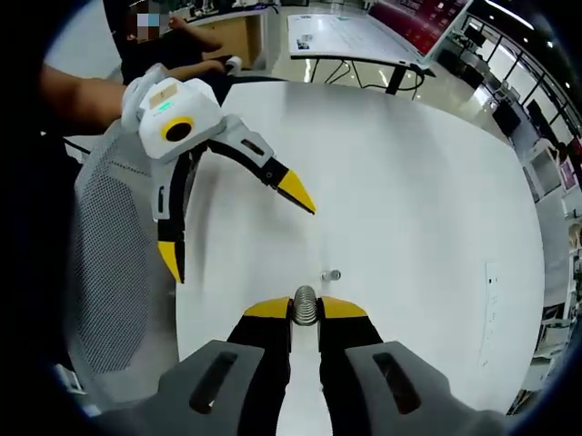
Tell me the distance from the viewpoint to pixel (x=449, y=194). 0.292 m, roughly.
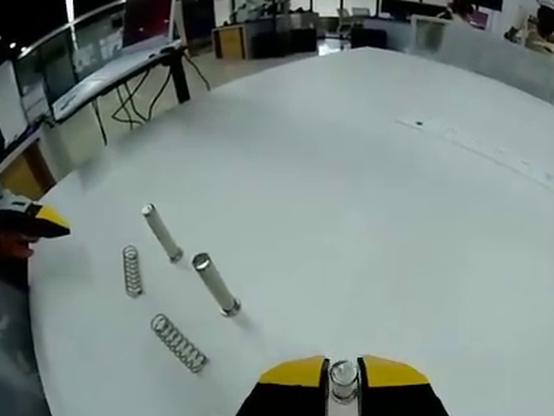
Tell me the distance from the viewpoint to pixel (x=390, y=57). 0.769 m, roughly.
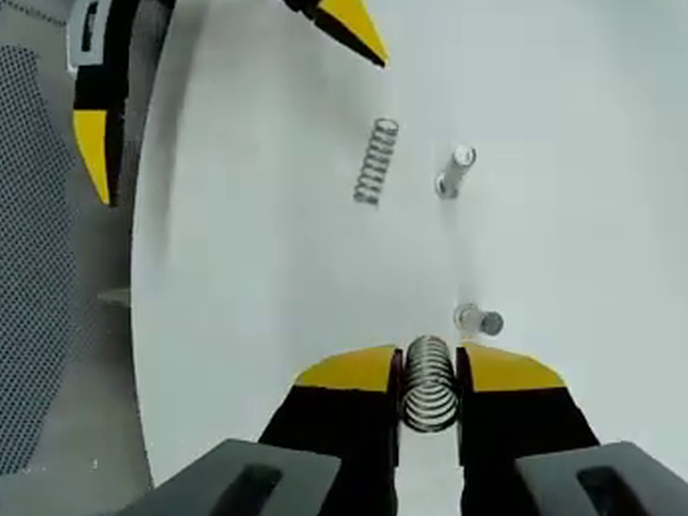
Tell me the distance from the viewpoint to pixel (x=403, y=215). 0.245 m, roughly.
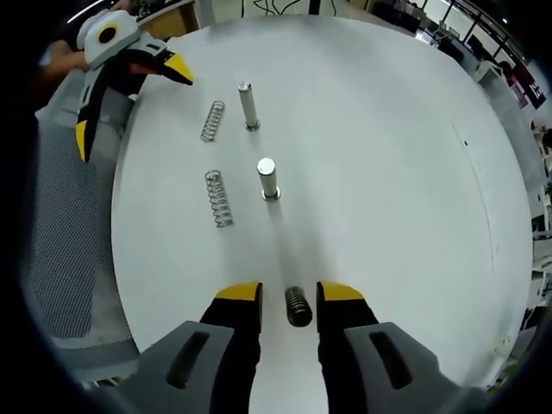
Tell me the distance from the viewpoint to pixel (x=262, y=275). 0.145 m, roughly.
